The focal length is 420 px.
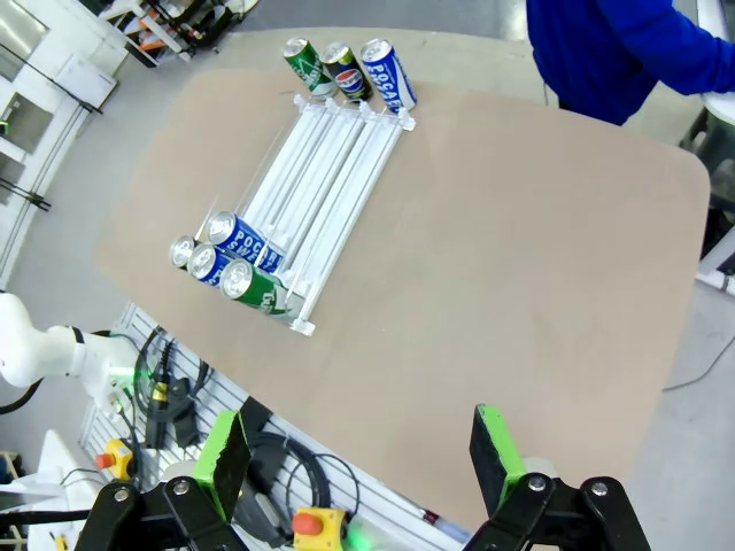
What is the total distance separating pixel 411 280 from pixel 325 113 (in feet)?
1.197

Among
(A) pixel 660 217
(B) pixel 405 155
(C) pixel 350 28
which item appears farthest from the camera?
(C) pixel 350 28

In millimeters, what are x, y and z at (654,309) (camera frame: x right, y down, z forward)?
(355, 28, 438)

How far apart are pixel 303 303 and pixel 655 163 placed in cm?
55.5

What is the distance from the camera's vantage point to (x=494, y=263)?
1.749ft

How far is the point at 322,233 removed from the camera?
641 mm

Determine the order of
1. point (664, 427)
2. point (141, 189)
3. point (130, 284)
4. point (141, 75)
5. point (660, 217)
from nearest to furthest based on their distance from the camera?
point (660, 217), point (130, 284), point (141, 189), point (664, 427), point (141, 75)

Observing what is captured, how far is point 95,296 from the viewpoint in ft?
7.539

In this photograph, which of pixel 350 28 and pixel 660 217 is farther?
pixel 350 28

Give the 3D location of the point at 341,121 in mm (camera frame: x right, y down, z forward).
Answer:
(-48, -291, 695)

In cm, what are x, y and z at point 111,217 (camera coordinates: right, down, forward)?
(-65.5, -17.8, 92.2)

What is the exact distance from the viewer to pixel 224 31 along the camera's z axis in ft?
8.602

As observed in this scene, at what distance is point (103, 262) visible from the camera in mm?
884

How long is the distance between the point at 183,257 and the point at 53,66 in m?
4.000

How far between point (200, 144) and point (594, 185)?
0.785 meters

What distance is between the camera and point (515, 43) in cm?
165.8

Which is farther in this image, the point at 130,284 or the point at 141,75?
the point at 141,75

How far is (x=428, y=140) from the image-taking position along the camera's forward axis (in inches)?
24.46

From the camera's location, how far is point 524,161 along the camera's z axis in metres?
0.553

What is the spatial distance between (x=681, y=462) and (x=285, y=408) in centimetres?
130.2

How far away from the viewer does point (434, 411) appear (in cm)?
51.0

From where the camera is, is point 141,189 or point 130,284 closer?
point 130,284

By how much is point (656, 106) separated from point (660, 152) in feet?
4.193
